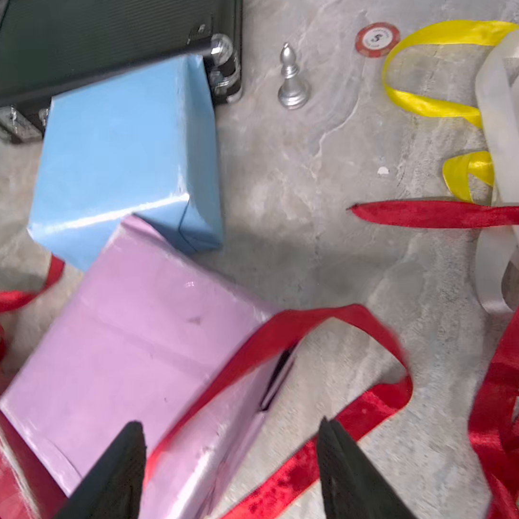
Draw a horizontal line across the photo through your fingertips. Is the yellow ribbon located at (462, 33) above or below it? Above.
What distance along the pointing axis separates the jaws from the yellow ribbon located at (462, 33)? 0.283 m.
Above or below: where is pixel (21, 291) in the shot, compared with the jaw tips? Above.
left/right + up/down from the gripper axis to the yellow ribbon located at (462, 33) 0.213 m to the right, 0.126 m up.
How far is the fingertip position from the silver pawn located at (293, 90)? 0.298 m.
